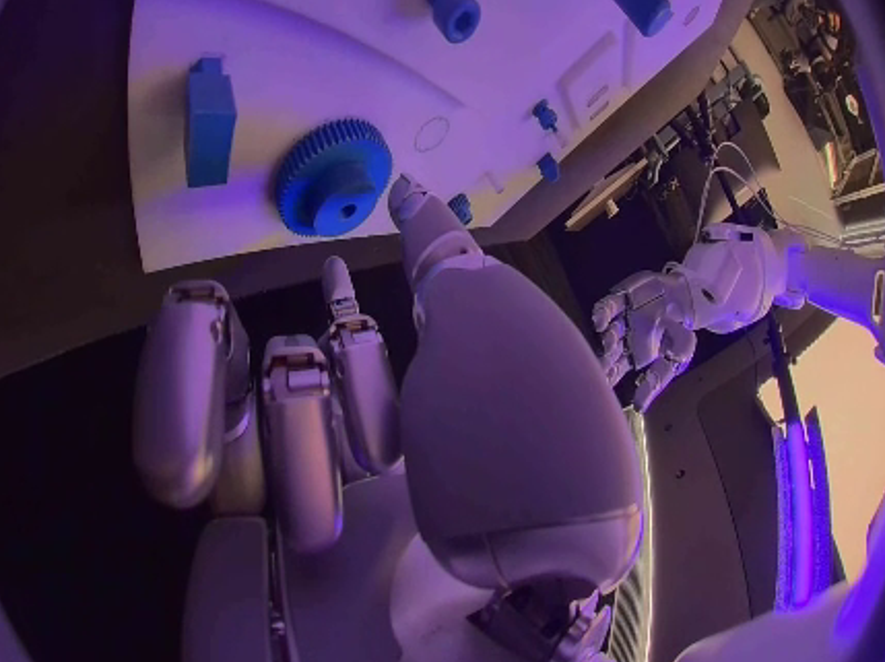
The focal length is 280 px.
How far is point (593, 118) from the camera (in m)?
0.227
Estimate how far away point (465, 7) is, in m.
0.064
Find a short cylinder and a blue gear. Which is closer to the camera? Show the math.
Short cylinder: at (454, 11), depth ~ 6.5 cm
Blue gear: at (333, 178), depth ~ 11.3 cm
Compare the depths: 6.5 < 11.3
Closer: short cylinder
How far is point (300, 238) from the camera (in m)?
0.165
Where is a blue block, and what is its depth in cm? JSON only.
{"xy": [209, 126], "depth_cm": 5.3}
